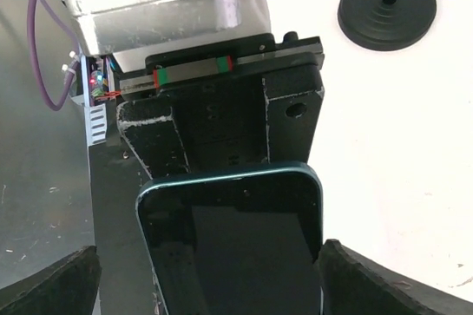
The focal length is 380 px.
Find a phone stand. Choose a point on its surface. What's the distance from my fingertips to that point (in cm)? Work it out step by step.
Where the fingertips would meet: at (210, 250), depth ≈ 14.9 cm
Phone stand: at (384, 20), depth ≈ 44.9 cm
Ahead = object depth − fingertip depth = 44.9 − 14.9 = 30.0 cm
Right of the fingertips ≈ 20.9 cm
Down from the fingertips ≈ -24.1 cm
Distance = √(ahead² + right² + down²) = √(30.0² + 20.9² + (-24.1)²) = 43.8 cm
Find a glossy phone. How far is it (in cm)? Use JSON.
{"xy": [232, 221], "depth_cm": 14.1}
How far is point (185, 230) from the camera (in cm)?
14.4
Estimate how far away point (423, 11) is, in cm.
44.7
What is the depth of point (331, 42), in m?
0.47
